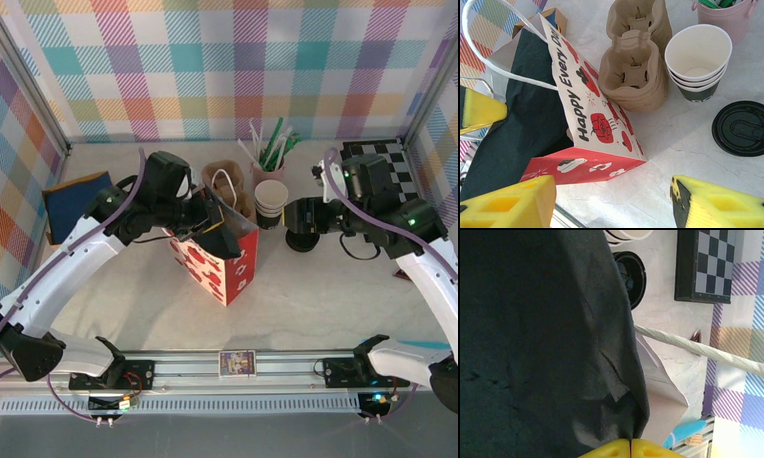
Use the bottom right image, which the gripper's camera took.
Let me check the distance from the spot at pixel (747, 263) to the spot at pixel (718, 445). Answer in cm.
~52.3 centimeters
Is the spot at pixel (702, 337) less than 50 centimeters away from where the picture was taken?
no
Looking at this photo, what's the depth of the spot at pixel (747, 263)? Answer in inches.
~26.9 inches
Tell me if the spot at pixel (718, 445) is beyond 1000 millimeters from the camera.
no
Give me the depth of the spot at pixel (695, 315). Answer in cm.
~62.4 centimeters
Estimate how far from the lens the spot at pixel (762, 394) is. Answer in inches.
~25.6 inches
